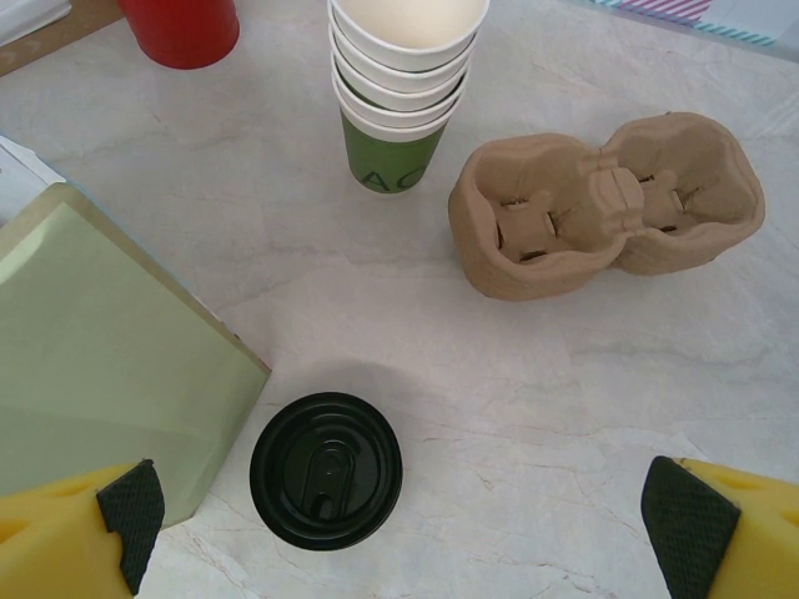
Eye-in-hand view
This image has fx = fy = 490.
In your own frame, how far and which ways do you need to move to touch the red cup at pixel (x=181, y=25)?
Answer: 17.5cm to the left, then 9.9cm up, then 38.3cm forward
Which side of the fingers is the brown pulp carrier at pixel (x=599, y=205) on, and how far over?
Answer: 13.6cm to the right
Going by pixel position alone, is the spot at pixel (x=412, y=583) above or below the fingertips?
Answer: below
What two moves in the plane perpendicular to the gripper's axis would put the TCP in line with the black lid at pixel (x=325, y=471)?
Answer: 4.5cm to the left, then 15.6cm down
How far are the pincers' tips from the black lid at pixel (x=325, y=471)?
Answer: 22.6cm
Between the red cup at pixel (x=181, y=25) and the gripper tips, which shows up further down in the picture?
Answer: the gripper tips
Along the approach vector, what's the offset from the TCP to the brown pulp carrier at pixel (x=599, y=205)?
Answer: 25.7cm
